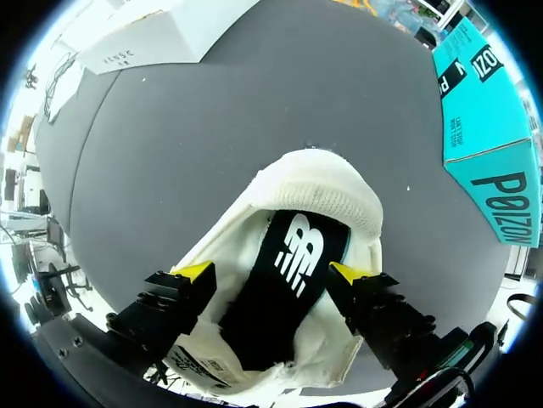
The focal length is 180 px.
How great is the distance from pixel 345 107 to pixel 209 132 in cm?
14.7

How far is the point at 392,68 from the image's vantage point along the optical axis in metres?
0.161

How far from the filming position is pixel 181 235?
6.67 inches

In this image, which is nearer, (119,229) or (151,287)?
(151,287)

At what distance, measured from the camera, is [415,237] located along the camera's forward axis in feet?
0.516

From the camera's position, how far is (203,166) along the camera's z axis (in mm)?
170

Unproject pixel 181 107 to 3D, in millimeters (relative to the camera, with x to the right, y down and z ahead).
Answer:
(-109, -110, 173)

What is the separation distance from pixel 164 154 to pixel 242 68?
0.446ft

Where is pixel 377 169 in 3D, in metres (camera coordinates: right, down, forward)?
(0.107, -0.032, 0.161)

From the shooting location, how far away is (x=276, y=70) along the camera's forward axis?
0.552ft

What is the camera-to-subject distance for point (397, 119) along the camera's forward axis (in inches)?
6.32

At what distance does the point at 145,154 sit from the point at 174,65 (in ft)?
0.462

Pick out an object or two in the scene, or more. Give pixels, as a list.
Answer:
- white shoebox [144,38]
- shoe [321,180]
- black insole [284,280]

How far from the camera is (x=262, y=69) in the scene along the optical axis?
0.554 ft

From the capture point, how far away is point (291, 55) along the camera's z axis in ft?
0.550

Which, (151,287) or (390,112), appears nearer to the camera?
(151,287)

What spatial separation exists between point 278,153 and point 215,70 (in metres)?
0.138
